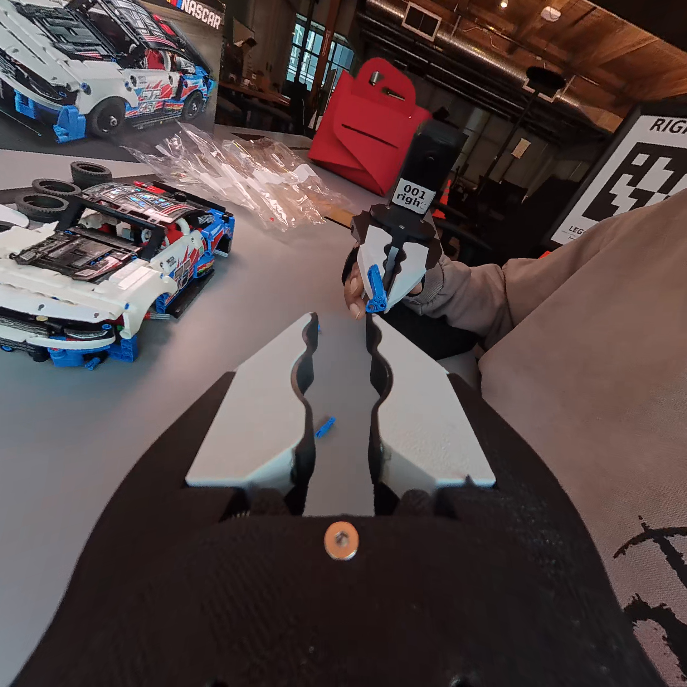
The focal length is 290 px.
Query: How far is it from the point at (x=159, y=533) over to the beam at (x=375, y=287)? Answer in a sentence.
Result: The distance from the point at (x=159, y=533) to the beam at (x=375, y=287) is 0.190 m.
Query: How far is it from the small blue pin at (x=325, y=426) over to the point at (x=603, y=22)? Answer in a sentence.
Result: The distance from the small blue pin at (x=325, y=426) to the point at (x=603, y=22) is 6.699 m.
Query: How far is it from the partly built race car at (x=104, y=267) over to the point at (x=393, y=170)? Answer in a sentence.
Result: The distance from the partly built race car at (x=104, y=267) to the point at (x=393, y=170) is 0.930 m.
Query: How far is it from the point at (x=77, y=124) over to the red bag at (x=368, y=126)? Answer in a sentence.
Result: The distance from the point at (x=77, y=124) to the red bag at (x=368, y=126) is 0.724 m.
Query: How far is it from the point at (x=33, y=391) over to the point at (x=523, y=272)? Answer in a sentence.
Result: The distance from the point at (x=33, y=391) to the point at (x=523, y=272) is 0.525 m.
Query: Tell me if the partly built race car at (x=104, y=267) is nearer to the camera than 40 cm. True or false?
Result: True
